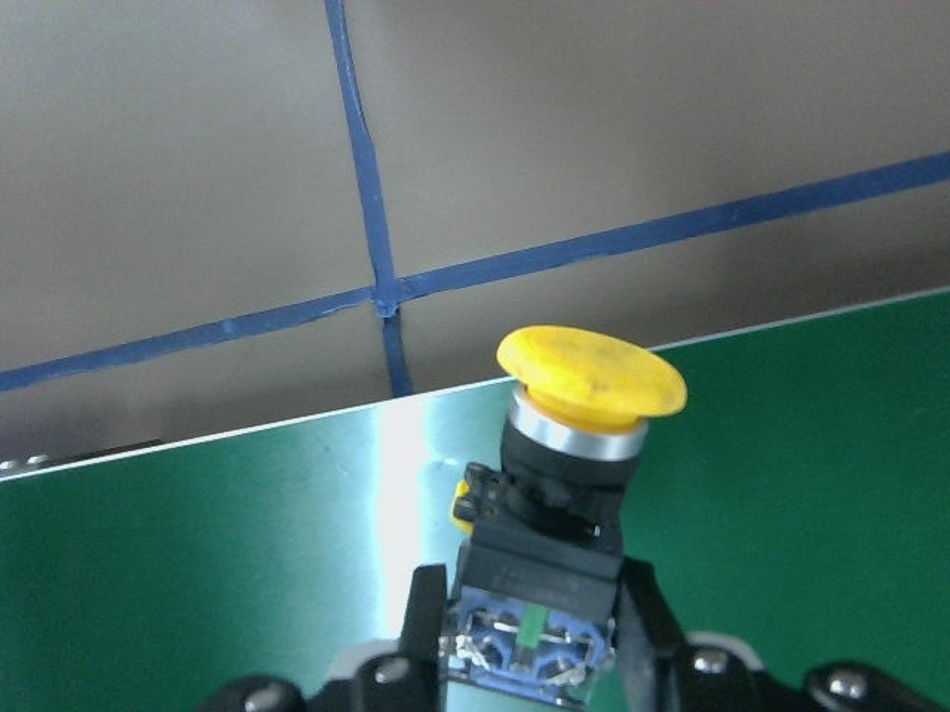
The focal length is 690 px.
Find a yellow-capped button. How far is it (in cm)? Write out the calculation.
Location: (591, 381)
Edges: (498, 355), (682, 408)
Size in pixels = √((682 - 498)² + (408 - 355)²) = 191 px
Actual size ≈ 4.2 cm
Depth = focal length × actual size / size in pixels = 690 × 4.2 / 191 = 15.2 cm
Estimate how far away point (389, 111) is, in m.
0.29
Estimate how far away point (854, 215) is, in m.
0.25
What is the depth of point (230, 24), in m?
0.31
